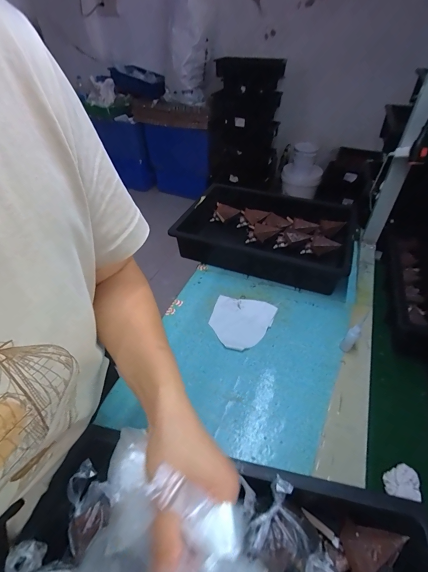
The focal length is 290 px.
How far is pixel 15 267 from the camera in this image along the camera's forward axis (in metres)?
0.179

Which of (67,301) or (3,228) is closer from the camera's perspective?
(3,228)

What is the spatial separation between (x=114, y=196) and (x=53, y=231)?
0.289 feet

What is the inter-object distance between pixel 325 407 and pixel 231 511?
349mm

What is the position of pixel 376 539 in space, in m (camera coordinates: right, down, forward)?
(0.190, 0.297, 0.340)

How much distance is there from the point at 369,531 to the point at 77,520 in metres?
0.357

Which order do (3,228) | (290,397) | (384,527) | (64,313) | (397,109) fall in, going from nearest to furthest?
(3,228) < (64,313) < (384,527) < (290,397) < (397,109)

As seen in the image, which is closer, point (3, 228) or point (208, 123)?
point (3, 228)

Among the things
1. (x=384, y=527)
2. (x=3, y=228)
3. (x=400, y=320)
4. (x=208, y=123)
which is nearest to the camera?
(x=3, y=228)

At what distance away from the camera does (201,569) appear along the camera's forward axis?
20.3 centimetres

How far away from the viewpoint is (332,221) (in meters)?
0.854

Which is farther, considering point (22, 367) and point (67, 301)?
point (67, 301)

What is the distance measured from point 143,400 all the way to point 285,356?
377mm

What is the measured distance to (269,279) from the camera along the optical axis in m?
0.757

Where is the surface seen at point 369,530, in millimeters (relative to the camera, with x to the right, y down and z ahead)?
(189, 295, 351)

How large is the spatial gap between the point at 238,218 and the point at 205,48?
6.015 feet

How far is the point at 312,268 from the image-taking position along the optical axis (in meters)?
0.656

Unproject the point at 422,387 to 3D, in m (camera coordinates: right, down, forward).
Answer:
(0.385, 0.188, 0.535)

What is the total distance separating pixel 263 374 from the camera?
1.837 feet

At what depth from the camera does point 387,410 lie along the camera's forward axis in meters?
0.560

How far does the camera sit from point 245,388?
1.763 ft

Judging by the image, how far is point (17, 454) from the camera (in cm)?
22.0

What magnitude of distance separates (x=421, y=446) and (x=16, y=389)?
2.036 ft
